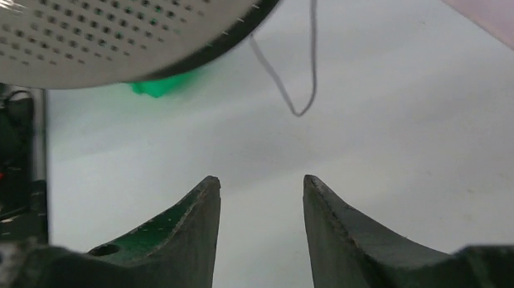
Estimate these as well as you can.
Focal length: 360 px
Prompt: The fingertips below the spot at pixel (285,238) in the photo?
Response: No.

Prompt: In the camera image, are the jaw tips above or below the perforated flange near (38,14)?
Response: Below.

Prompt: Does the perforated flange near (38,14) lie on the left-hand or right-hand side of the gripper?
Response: Left.

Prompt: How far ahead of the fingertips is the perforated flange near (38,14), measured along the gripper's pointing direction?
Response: 0.031 m.

